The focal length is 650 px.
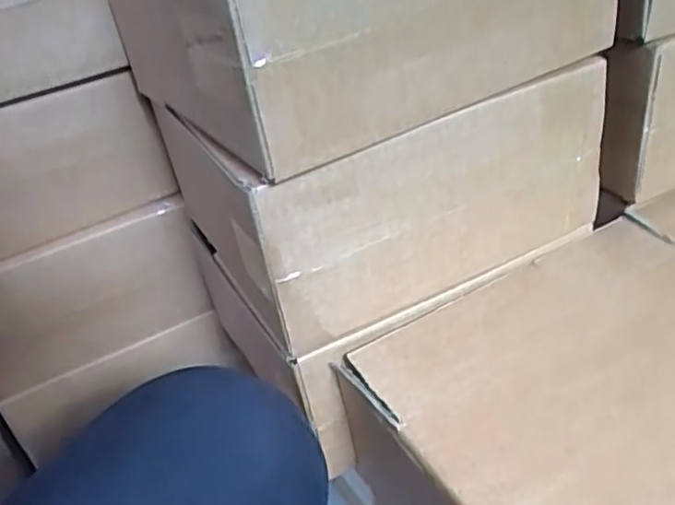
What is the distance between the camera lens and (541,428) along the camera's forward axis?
14.10 inches

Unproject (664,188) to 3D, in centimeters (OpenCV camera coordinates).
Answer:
(25.8, -5.1, 51.1)

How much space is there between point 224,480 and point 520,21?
0.982ft

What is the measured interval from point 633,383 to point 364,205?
0.613ft

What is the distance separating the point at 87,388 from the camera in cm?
61.8

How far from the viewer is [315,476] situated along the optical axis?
1.188 ft

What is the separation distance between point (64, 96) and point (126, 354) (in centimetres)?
25.5

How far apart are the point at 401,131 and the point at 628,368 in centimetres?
19.5

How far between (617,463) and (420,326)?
14.6cm

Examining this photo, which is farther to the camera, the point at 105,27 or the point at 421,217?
the point at 105,27

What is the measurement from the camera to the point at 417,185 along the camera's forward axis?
0.40 m

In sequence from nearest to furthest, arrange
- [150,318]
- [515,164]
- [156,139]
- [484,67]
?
[484,67] < [515,164] < [156,139] < [150,318]

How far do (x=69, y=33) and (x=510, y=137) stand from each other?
330 mm

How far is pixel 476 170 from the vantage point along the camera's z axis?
41.0 centimetres

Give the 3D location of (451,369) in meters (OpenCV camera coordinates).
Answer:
(0.071, 0.073, 0.404)

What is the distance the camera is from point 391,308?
1.425ft

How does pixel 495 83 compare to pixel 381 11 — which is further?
pixel 495 83

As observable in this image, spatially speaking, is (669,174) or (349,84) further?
(669,174)

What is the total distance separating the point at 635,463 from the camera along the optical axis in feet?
1.10

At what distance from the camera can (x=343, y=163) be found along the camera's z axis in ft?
1.19

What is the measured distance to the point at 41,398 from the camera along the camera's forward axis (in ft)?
1.98

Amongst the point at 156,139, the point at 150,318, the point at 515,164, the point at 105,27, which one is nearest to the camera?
the point at 515,164

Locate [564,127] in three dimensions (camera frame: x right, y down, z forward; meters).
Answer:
(0.151, -0.083, 0.432)
